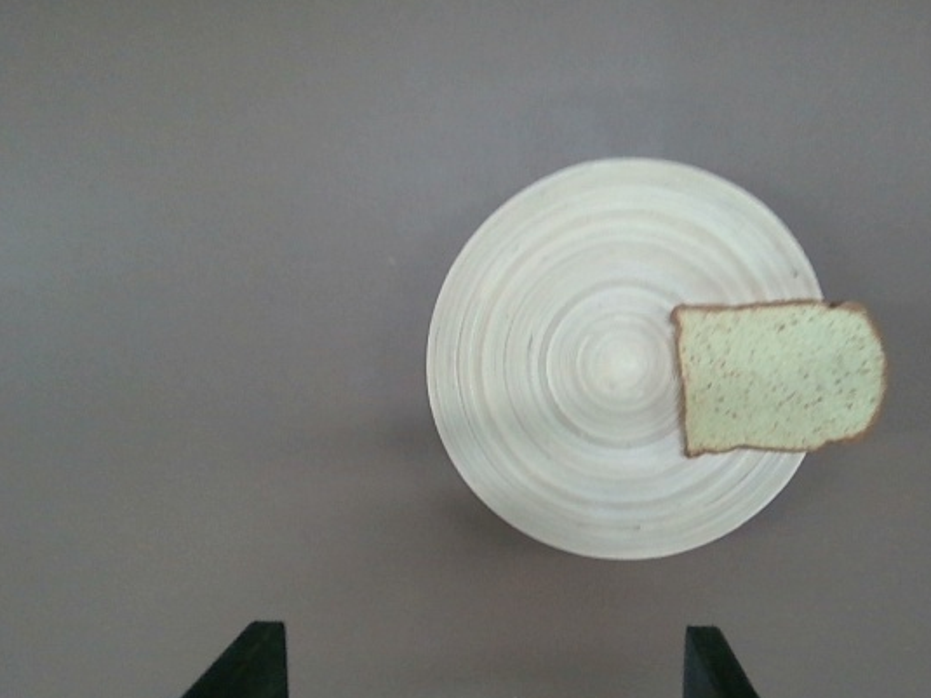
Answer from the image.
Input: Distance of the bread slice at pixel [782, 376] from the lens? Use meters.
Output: Looks like 0.48 m.
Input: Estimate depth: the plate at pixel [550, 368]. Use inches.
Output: Estimated at 21 in.
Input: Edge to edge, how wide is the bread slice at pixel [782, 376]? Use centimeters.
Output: Something like 14 cm.
